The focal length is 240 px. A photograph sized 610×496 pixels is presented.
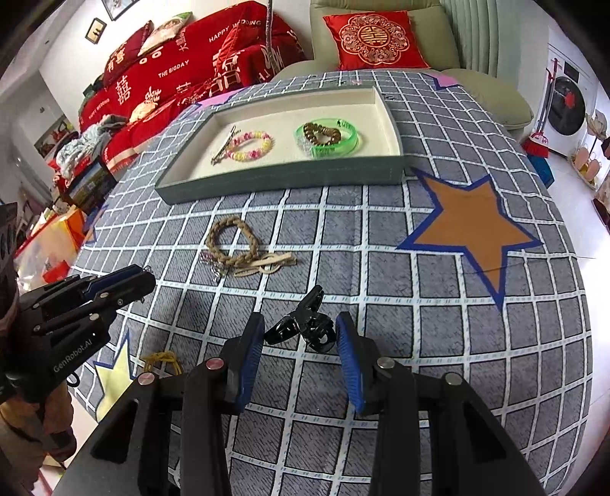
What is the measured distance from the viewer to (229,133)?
33.9 centimetres

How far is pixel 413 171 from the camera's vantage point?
0.210 metres

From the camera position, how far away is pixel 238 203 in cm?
23.8

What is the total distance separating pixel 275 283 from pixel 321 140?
0.182m

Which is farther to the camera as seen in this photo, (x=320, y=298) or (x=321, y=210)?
(x=321, y=210)

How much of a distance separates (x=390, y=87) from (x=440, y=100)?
0.332 feet

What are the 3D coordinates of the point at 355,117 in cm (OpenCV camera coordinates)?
(8.3, -20.7, 28.7)

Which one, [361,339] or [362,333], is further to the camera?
[362,333]

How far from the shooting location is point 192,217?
0.818ft

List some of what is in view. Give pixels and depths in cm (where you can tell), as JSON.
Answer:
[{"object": "green tray", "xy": [282, 179], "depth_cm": 22.2}, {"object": "orange star", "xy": [469, 228], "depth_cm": 16.6}, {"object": "yellow cord", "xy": [162, 358]}, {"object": "tan braided bracelet", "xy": [233, 243]}]

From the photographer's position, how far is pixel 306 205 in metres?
0.215

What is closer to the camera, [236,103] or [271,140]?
[271,140]

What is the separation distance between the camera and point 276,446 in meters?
0.121

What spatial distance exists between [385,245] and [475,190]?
13.0cm

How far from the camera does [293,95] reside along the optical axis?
1.027 feet

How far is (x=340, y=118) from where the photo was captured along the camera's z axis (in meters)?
0.293

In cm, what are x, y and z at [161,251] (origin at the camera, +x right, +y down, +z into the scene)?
(-15.7, -1.1, 23.6)

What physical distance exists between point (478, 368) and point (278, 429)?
0.143m
